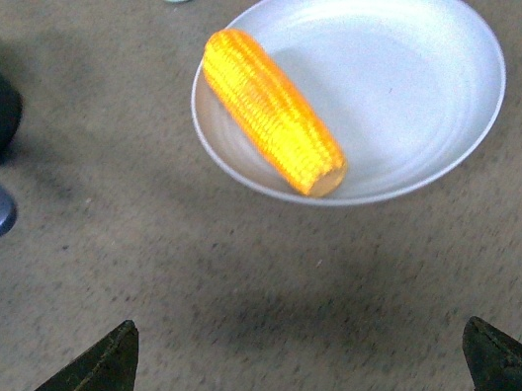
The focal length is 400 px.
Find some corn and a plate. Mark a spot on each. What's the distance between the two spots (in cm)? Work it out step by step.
Corn: pixel (257, 93), depth ~ 26.3 cm
Plate: pixel (401, 76), depth ~ 30.7 cm
Offset in the image plane ~ 11.6 cm
Depth offset = 30.7 - 26.3 = 4.4 cm
Straight-line distance = sqrt(offset in the image plane**2 + depth offset**2) = sqrt(11.6**2 + 4.4**2) = 12.4 cm
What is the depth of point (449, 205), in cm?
26.0
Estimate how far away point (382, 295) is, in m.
0.243
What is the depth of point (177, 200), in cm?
29.8
